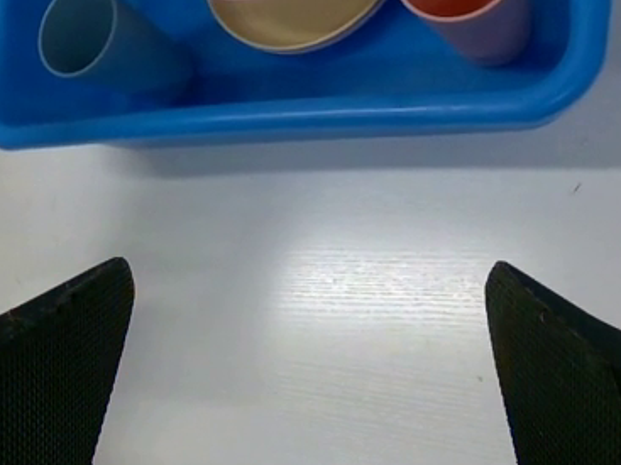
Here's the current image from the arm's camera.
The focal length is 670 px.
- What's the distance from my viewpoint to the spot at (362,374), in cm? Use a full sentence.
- From the lens, the spot at (362,374) is about 54.3 cm away.
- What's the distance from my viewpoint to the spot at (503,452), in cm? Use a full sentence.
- From the lens, the spot at (503,452) is about 49.0 cm away.
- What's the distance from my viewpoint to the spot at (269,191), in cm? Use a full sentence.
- From the lens, the spot at (269,191) is about 60.6 cm away.
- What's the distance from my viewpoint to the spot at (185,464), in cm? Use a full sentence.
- From the lens, the spot at (185,464) is about 61.0 cm away.
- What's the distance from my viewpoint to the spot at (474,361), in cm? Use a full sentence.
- From the lens, the spot at (474,361) is about 50.7 cm away.
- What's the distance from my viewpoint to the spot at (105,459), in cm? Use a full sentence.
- From the lens, the spot at (105,459) is about 64.9 cm away.
